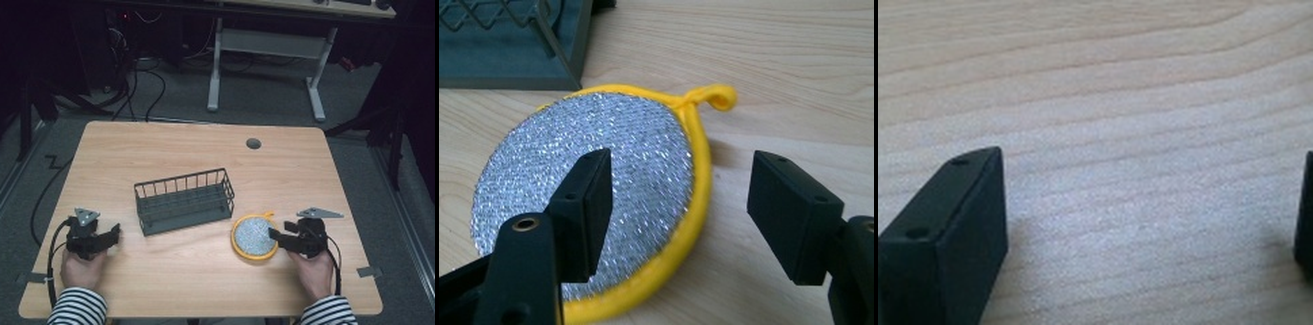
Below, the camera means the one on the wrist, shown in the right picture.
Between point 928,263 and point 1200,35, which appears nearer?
point 928,263

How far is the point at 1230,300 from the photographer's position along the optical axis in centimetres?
10.4

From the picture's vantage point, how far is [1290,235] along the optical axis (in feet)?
0.363

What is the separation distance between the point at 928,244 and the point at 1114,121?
0.068 m

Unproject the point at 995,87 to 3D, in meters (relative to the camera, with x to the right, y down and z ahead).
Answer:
(-0.026, -0.019, 0.130)

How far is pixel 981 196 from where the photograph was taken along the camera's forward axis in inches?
3.21

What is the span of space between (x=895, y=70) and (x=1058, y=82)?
0.043 m

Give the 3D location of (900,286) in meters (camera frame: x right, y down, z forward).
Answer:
(-0.026, 0.017, 0.068)

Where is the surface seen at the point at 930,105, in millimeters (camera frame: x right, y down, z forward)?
(-42, -14, 128)

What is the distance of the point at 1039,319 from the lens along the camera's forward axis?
0.103 metres

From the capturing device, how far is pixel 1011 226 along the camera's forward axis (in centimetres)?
11.3

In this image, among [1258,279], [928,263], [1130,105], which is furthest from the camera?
[1130,105]

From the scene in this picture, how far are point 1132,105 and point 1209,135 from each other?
0.020 metres

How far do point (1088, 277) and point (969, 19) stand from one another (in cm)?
8.0

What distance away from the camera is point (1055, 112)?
127 millimetres

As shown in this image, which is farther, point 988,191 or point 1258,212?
point 1258,212

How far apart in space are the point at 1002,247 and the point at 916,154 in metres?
0.036

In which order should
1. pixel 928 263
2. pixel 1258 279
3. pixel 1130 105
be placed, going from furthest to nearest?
1. pixel 1130 105
2. pixel 1258 279
3. pixel 928 263

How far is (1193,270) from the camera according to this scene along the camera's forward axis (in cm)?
10.7

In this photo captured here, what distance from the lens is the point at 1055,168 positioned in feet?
0.391

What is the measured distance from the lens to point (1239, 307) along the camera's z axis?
103 millimetres

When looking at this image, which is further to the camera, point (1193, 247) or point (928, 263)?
point (1193, 247)

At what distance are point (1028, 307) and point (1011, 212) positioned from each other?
0.022 metres
